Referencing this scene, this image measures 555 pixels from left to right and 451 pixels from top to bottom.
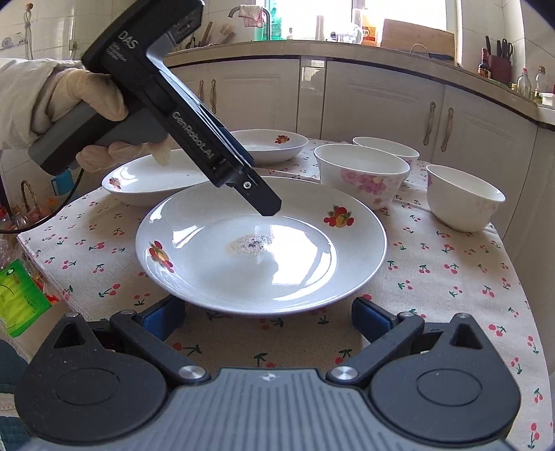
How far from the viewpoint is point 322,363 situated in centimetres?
12.3

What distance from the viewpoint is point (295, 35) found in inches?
42.03

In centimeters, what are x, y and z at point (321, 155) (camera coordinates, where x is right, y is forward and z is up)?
(6.2, 29.2, 9.8)

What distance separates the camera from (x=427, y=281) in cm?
17.6

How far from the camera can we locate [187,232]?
0.185m

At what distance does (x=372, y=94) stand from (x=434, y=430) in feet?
2.763

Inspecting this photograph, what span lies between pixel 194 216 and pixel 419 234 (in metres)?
0.219

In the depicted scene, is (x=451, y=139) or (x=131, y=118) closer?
(x=131, y=118)

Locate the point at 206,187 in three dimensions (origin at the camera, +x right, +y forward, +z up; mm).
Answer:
(-52, 208, 42)

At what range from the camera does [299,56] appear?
0.682 meters

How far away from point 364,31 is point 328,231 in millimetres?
1279

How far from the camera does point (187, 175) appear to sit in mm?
358

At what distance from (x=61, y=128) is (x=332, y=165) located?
0.814ft

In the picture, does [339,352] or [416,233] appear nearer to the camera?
[339,352]

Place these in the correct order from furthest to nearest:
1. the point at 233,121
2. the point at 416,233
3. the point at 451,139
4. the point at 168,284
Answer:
the point at 233,121, the point at 451,139, the point at 416,233, the point at 168,284

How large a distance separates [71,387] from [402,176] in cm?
27.9

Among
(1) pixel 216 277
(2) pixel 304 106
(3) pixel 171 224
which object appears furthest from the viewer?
(2) pixel 304 106

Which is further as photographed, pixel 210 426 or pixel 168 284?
pixel 168 284

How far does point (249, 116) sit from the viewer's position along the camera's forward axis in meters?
0.870

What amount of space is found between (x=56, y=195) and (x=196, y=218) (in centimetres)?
168.4

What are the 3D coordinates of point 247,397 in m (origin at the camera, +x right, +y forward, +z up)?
(-0.005, 0.048, -0.035)

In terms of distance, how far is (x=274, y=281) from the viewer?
15.7cm

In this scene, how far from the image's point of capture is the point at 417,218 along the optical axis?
0.265m
